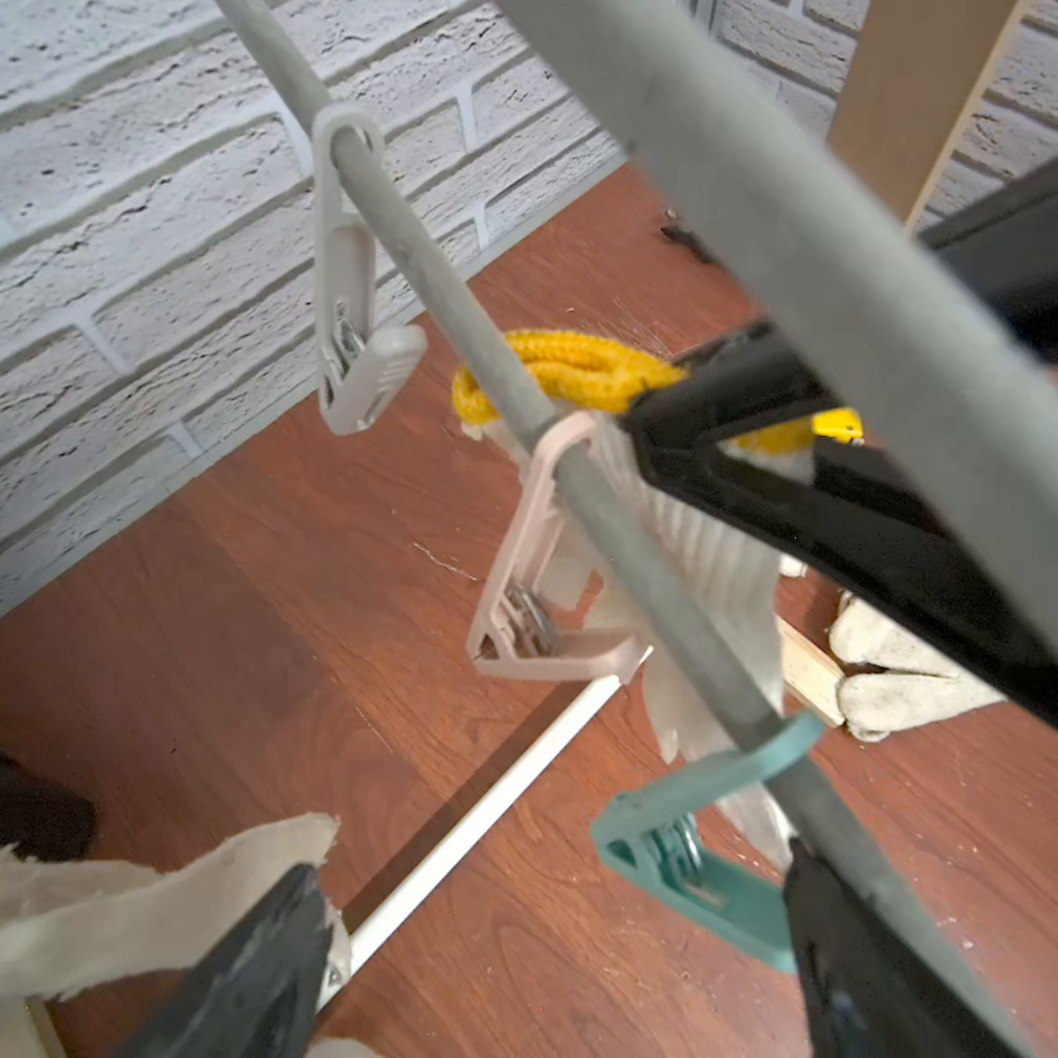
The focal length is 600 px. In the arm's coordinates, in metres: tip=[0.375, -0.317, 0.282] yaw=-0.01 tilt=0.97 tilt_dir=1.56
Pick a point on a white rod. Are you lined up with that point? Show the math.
White rod: at (531, 763)
Going straight down, the gripper lands at: (564, 891)
Error right in the picture ≈ -0.019 m
Error up in the picture ≈ 0.060 m
Picture right, in the arm's axes = (cos(yaw), sin(yaw)) = (cos(-0.01), sin(-0.01)) = (1.000, -0.010)
Picture up, in the arm's axes = (-sin(yaw), cos(yaw)) = (0.010, 1.000)
Move = error right · picture right + error up · picture up = -0.019 · (1.000, -0.010) + 0.060 · (0.010, 1.000) = (-0.018, 0.060) m
Goal = tip + move = (0.375, -0.317) + (-0.018, 0.060) = (0.357, -0.257) m
Length of the move = √((-0.018)² + 0.060²) = 0.063 m
Lined up (within 0.02 m)? 0.063 ≥ 0.02, so no
